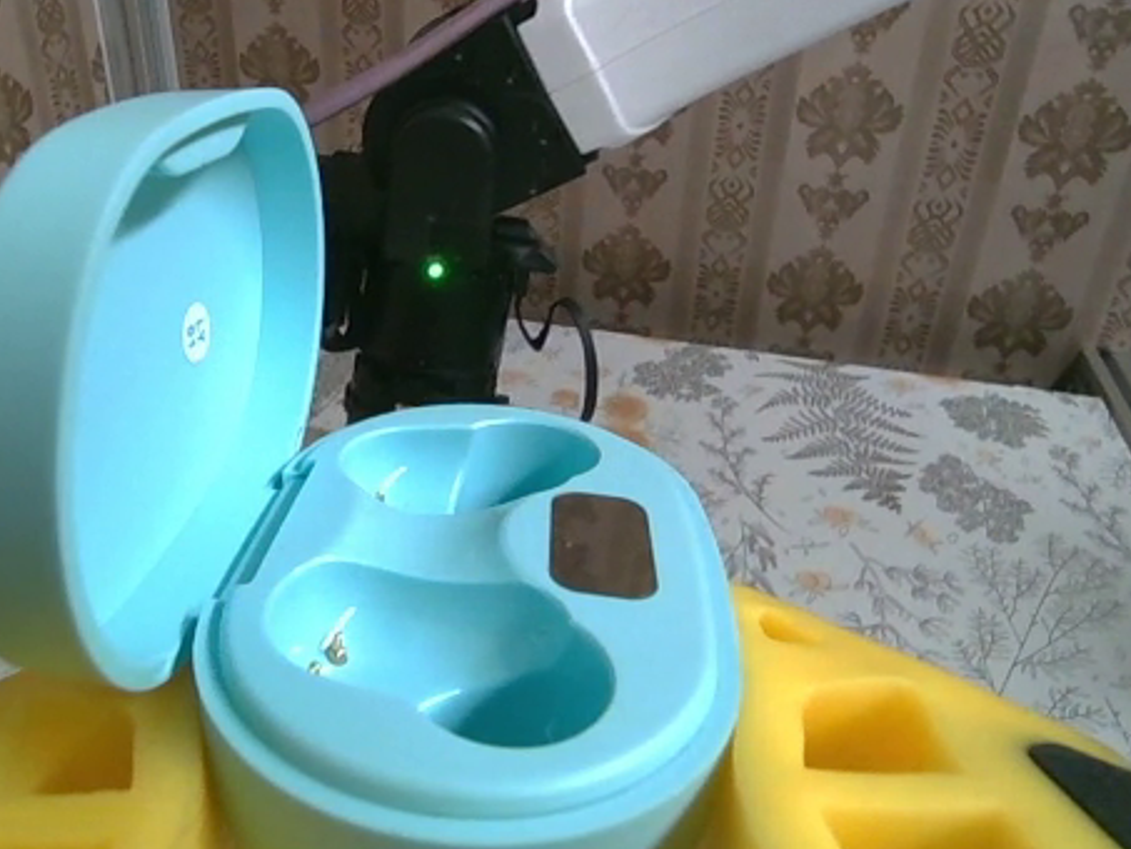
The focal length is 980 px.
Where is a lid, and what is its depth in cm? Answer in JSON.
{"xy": [136, 310], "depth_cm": 8.1}
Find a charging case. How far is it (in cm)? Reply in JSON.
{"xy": [448, 618], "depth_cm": 7.4}
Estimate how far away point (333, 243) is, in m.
0.359
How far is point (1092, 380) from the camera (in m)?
0.663
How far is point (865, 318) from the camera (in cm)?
72.4
